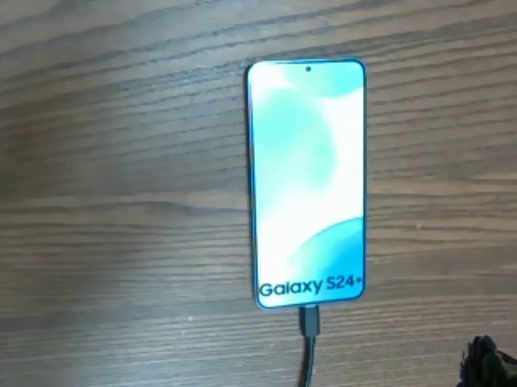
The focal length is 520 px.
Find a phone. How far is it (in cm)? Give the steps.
Pixel: (311, 186)
Opposite edges: (306, 61), (306, 304)
Size in the image = 304 − 61 = 243 px
Real size ≈ 15.6 cm
Depth = focal length × real size / size in the image = 520 × 15.6 / 243 = 33.4 cm
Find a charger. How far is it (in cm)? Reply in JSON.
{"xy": [303, 378], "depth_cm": 36.2}
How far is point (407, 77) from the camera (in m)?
0.339
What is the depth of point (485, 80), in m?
0.349
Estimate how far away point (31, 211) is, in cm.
31.1
